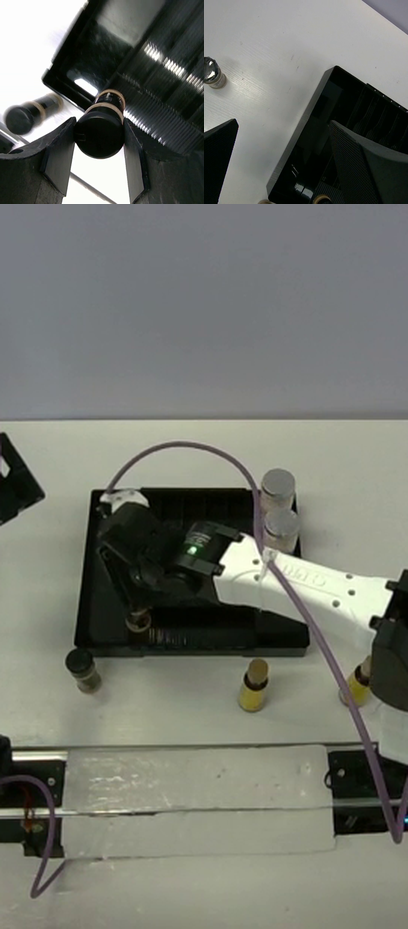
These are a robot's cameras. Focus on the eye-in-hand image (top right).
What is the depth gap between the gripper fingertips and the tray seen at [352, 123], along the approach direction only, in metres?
Around 0.147 m

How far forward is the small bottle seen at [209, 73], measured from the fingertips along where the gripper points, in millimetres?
Around 120 mm

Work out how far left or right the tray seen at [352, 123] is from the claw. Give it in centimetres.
Right by 16.6 cm

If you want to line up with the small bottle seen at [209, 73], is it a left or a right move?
Left

